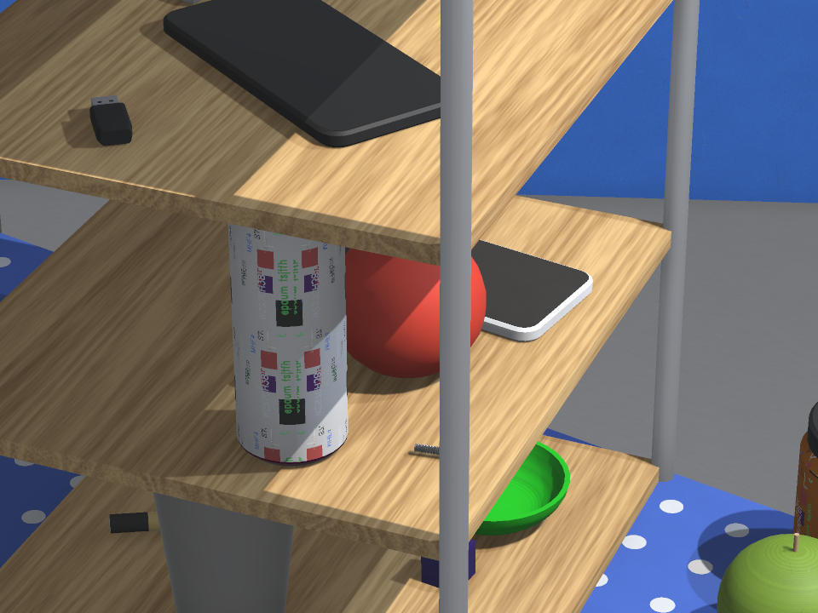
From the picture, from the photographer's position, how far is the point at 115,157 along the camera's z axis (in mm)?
1244

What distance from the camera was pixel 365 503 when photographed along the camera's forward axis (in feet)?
4.195

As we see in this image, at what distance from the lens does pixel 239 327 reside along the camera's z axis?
1276mm

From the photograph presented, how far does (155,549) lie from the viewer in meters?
1.511

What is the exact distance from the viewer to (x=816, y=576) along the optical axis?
1394 mm

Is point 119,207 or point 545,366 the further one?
point 119,207

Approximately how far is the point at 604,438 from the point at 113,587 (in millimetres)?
1840

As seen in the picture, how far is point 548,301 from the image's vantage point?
1.420 meters

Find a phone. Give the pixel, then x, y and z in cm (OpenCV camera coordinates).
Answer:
[311, 66], at (-4.6, -11.3, 130.6)

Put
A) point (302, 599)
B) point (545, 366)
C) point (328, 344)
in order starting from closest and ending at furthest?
point (328, 344) → point (545, 366) → point (302, 599)

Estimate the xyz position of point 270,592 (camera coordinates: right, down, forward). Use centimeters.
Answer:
(-7.1, 14.6, 141.5)

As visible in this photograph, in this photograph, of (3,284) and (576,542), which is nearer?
(576,542)

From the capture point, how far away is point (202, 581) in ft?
4.597

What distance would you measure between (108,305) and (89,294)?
16mm

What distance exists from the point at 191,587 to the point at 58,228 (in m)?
2.360

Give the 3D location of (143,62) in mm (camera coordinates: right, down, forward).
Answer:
(-127, -117, 1329)

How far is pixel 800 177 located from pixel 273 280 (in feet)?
8.490

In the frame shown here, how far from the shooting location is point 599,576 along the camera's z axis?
150.1cm

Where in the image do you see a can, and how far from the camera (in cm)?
[288, 346], 126.7 cm
